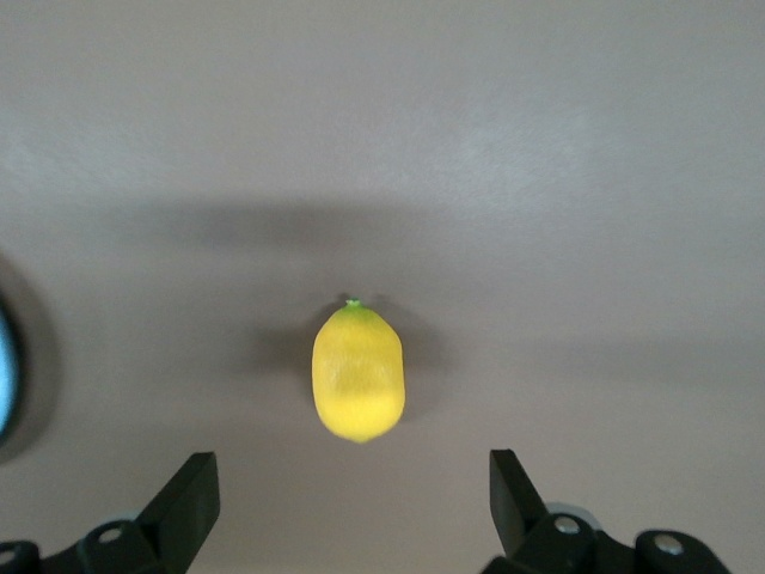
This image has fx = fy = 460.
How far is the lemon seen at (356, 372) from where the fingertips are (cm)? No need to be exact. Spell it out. Eleven centimetres.
